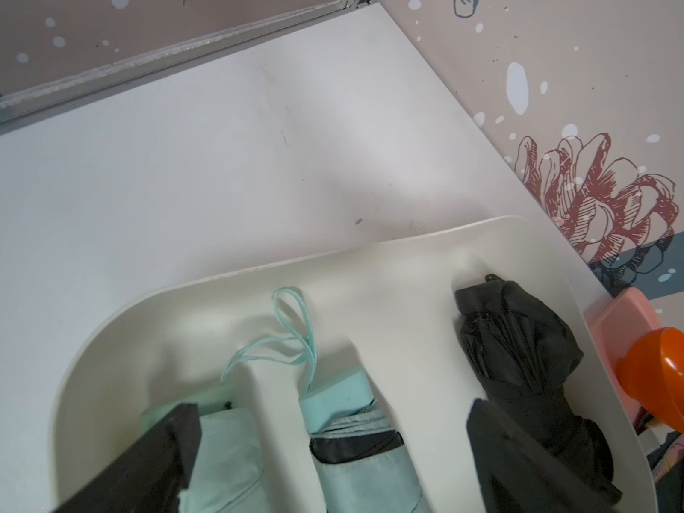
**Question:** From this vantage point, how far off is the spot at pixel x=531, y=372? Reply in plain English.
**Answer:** Measured from the camera, the spot at pixel x=531, y=372 is 9.8 inches away.

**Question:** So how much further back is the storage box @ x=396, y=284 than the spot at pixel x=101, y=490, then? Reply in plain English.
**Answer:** Compared with the spot at pixel x=101, y=490, the storage box @ x=396, y=284 is farther from the lens by 8.7 inches.

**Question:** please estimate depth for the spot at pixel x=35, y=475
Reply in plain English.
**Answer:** Measured from the camera, the spot at pixel x=35, y=475 is 6.0 inches away.

